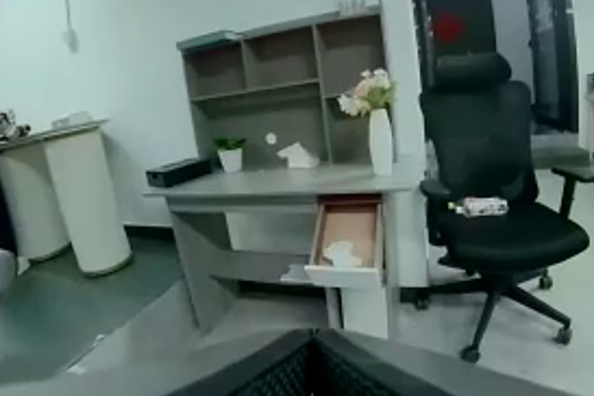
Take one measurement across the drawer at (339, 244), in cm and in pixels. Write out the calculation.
Real span ≈ 20.5 cm
Edge pixels: (314, 244), (381, 244)
Apparent span = 381 - 314 = 67 px
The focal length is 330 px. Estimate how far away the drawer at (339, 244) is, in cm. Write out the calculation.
Distance = focal length × real span / apparent span = 330 × 20.5 / 67 = 101.0 cm
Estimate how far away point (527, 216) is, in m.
1.183
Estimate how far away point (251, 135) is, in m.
1.478
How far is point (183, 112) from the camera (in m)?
1.542
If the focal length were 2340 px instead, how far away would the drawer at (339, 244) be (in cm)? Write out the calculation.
Distance = focal length × real span / apparent span = 2340 × 20.5 / 67 = 716.0 cm
